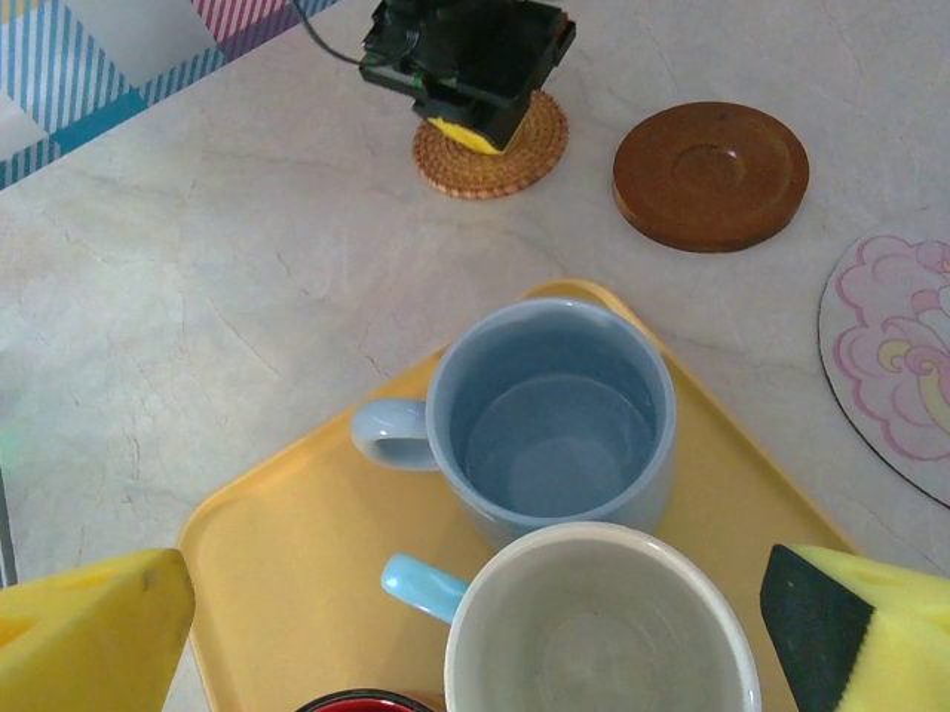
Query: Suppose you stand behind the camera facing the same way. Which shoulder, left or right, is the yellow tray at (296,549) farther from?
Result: right
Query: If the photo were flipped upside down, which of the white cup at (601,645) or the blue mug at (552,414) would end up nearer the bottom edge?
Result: the blue mug
